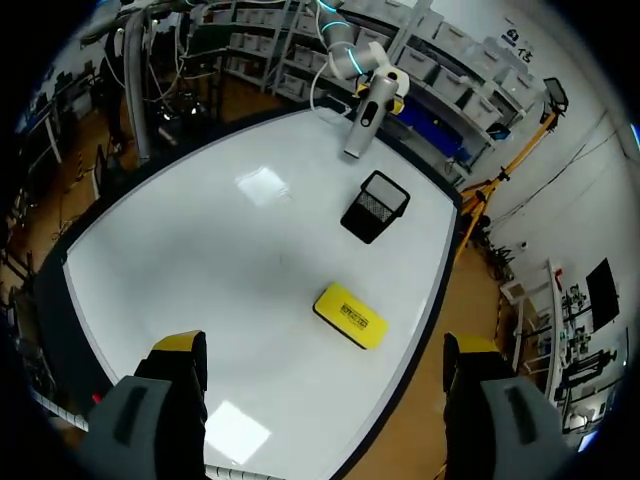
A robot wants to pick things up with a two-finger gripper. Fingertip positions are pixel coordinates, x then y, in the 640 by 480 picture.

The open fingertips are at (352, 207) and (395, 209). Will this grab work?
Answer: No

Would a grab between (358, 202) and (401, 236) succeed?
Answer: No

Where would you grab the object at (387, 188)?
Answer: [[357, 187], [398, 218]]

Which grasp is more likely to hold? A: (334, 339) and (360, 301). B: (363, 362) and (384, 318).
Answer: A

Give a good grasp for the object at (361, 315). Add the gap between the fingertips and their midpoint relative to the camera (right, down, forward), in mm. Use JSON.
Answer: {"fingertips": [[330, 342], [362, 298]], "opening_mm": 89, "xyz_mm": [33, 110, 297]}

